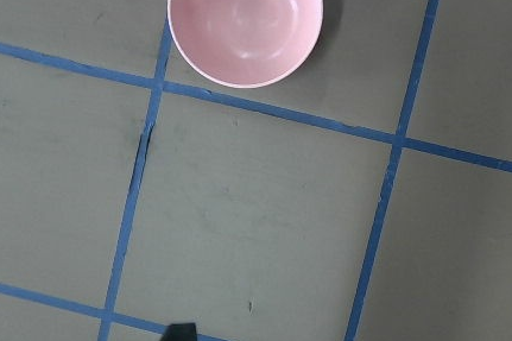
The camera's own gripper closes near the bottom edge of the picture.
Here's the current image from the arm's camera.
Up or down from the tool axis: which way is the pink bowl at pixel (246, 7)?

up

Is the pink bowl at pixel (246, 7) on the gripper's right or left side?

left

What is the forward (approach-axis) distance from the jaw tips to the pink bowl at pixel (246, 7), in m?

0.377

